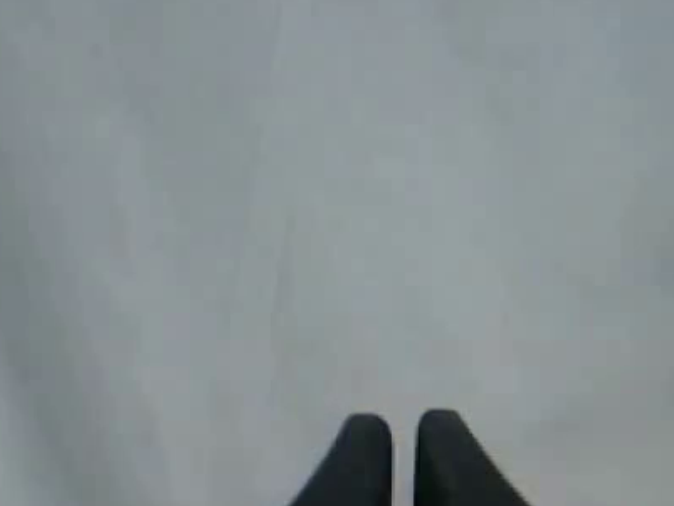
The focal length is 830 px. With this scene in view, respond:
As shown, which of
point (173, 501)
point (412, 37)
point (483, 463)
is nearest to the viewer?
point (483, 463)

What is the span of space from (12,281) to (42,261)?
1.18 inches

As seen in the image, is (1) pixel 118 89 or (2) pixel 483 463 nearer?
(2) pixel 483 463

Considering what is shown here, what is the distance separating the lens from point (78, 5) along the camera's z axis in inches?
26.07

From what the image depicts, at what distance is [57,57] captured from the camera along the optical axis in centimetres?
66.8

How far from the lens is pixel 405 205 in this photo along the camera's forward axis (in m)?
0.682

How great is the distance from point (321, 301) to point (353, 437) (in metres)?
0.587

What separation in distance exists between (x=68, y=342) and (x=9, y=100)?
19.9 centimetres

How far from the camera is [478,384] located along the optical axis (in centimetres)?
70.1

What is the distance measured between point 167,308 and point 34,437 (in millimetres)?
160

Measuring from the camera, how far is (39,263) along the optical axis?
689 mm

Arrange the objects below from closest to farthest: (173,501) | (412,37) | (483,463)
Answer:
1. (483,463)
2. (412,37)
3. (173,501)

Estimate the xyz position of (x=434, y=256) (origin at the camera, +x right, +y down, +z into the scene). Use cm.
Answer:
(8.1, 0.3, 68.7)

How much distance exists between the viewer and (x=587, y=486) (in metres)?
0.711

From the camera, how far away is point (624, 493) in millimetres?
710

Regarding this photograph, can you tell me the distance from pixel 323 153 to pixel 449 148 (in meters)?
0.103

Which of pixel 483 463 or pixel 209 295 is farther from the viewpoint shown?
pixel 209 295

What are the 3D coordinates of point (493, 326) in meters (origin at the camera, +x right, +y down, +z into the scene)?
(0.132, 0.063, 0.694)

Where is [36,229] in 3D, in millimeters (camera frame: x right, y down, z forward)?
(-242, -19, 685)

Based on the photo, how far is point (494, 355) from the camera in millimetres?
698

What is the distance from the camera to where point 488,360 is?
698mm

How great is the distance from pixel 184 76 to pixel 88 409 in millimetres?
289
